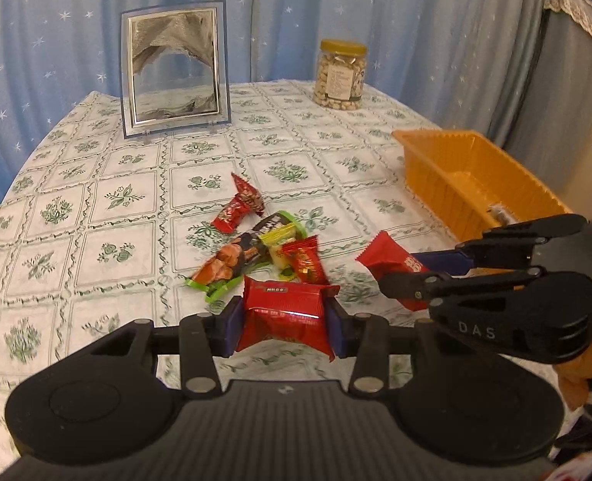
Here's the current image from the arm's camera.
Now find how far the yellow-green sweet located at 279,234 is from the red snack packet located at 285,317. (Unit: cm) No need to be exact.
Answer: 11cm
Taking depth into account, what's the distance between pixel 433,100 and the long green-edged bar located at 231,259 in cm? No need to be exact.
Answer: 96cm
I need to know which is nearer the camera, the long green-edged bar located at 231,259 or the desk located at 100,205.
Answer: the long green-edged bar
What's the z-distance of the yellow-green sweet located at 279,234 from the camera in cm? No need to be exact.
Answer: 24cm
the camera and the red snack packet located at 285,317 less than 21cm apart?
Answer: yes
